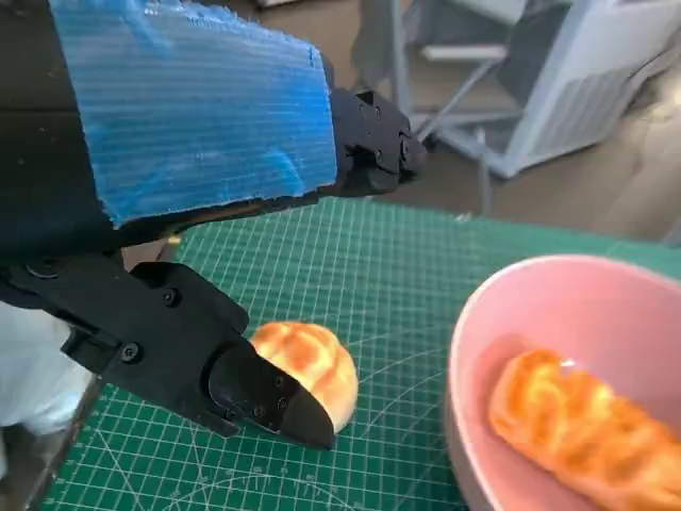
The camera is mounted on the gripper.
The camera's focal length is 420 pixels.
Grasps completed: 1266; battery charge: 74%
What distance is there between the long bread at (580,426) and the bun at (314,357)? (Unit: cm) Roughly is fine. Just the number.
15
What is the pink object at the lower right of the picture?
It is a pink bowl.
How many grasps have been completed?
1266 grasps have been completed.
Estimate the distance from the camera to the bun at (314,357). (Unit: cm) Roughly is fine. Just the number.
25
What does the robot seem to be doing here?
It seems to be picking up bread and putting it in a container.
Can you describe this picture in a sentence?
A black robot gripper with blue tape on it reaches over a green cutting mat, where a round bun sits beside a pink bowl holding a long bread.
